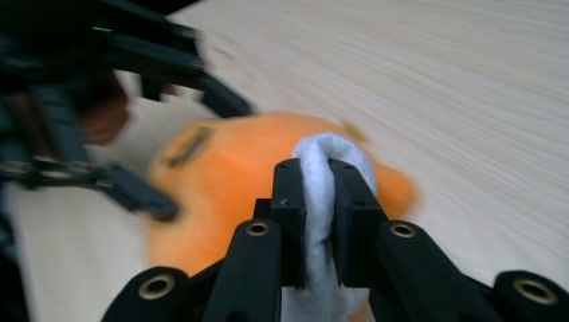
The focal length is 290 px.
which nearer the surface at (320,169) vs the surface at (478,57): the surface at (320,169)
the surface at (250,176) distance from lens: 106 mm
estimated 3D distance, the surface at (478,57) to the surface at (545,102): 80 mm
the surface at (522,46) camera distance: 295 mm
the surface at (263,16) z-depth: 427 mm
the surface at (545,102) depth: 242 mm
